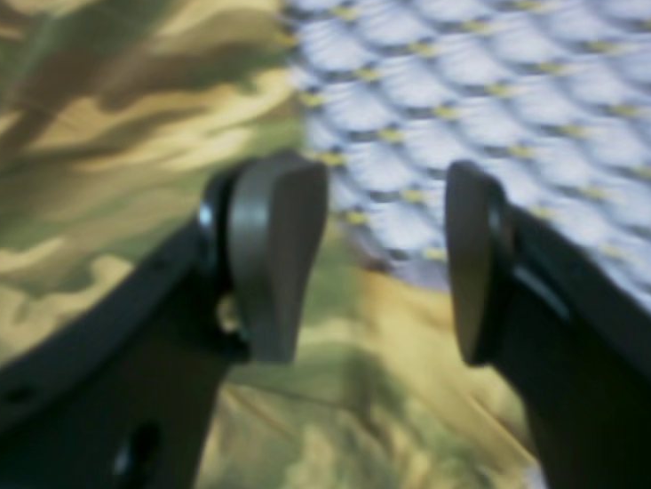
- Would you say the spot at pixel 183,281 is behind the spot at pixel 353,84, depth-wise, from the camera's view?
- no
- i need the depth for the spot at pixel 521,452
- 22 cm
- What's the straight distance from the spot at pixel 350,48 over to the spot at pixel 59,68?
- 12 cm
- What depth does the camera see the spot at pixel 250,76 at?
- 21 cm
